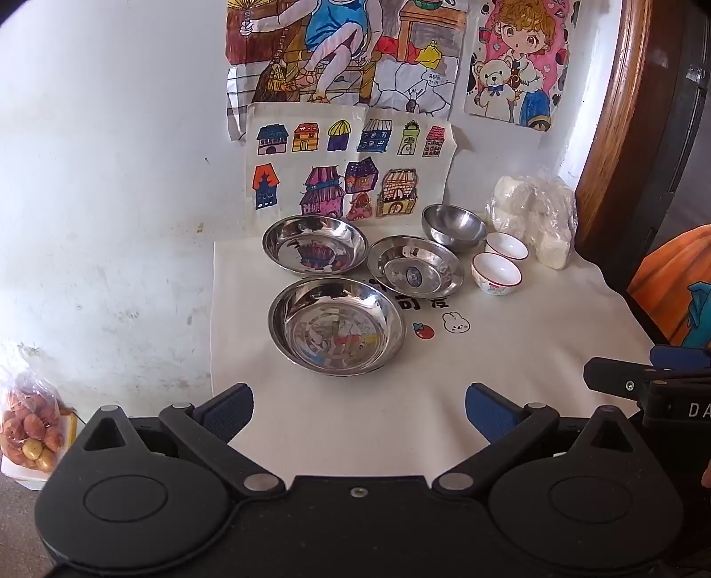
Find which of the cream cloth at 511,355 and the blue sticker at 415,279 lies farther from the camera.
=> The blue sticker is further away.
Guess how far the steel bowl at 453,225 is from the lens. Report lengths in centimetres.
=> Its depth is about 59 centimetres.
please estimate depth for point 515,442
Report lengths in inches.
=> Roughly 3 inches.
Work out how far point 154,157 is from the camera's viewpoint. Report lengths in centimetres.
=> I'd estimate 39 centimetres.
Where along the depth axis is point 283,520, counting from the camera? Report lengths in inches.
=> About 2 inches from the camera.
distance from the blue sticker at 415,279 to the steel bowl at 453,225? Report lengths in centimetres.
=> Close to 16 centimetres.
